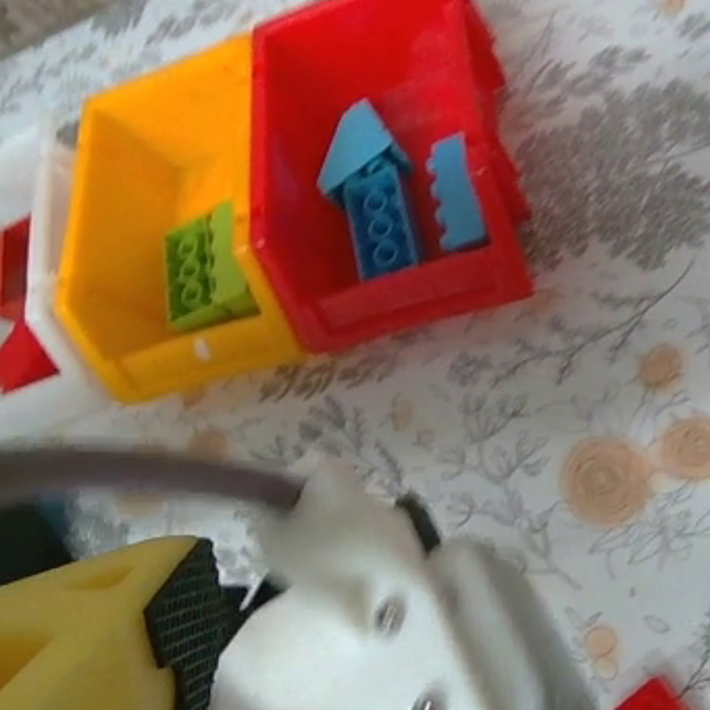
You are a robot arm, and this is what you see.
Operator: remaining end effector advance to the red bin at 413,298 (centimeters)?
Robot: 27.3 cm.
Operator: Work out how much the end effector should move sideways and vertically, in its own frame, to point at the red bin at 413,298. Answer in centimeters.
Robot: 2.1 cm left, 10.9 cm down.
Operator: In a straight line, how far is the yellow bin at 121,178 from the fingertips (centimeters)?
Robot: 44.5 cm.
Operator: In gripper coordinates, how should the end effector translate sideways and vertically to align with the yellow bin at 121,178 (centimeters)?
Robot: 19.9 cm left, 8.8 cm down.
